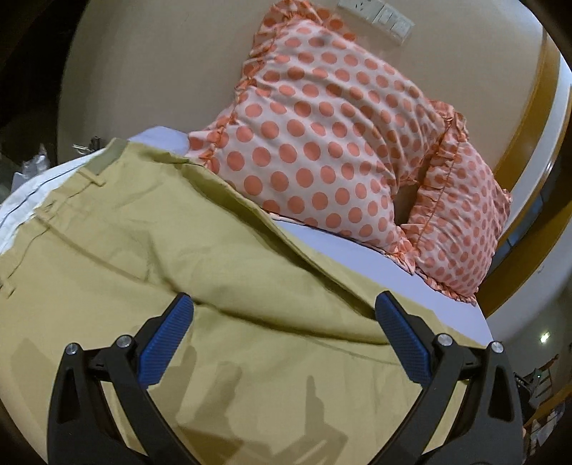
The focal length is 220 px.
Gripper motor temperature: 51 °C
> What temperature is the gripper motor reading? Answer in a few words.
51 °C
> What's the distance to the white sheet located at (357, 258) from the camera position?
0.364 meters
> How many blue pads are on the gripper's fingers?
There are two blue pads on the gripper's fingers.
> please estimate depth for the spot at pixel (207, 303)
0.170 meters
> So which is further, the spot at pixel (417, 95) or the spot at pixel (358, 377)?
the spot at pixel (417, 95)
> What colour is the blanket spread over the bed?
The blanket is a pale olive or khaki green.
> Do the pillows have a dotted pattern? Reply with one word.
Yes
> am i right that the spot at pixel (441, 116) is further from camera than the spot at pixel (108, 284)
yes
